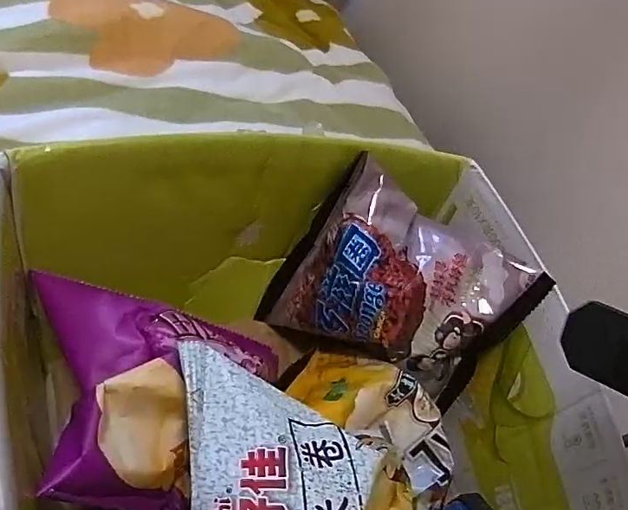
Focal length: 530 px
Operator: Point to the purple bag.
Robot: [122, 395]
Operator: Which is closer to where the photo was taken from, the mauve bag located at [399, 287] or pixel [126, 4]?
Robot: The mauve bag located at [399, 287].
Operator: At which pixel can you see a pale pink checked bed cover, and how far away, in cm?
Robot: Can't see any pale pink checked bed cover.
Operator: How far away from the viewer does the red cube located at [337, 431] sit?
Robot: Not in this picture.
